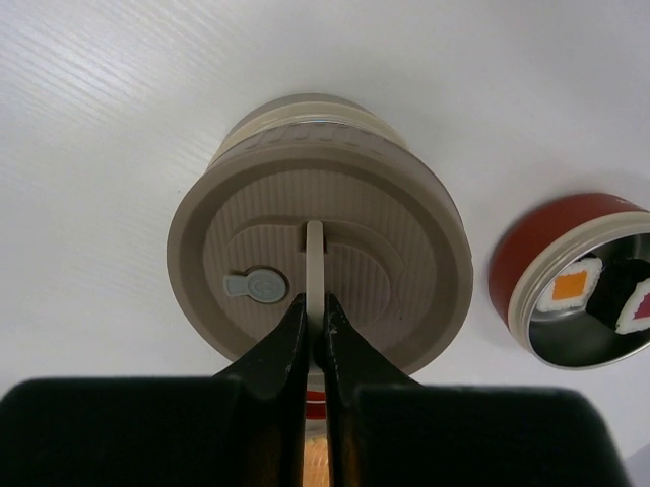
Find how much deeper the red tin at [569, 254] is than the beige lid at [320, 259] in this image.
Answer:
about 9.1 cm
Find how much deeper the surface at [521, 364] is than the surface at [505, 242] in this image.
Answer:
about 7.9 cm
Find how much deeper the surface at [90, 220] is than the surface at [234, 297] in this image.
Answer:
about 7.9 cm
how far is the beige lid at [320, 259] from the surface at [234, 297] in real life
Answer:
about 4.5 cm
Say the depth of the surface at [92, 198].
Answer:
about 22.8 cm
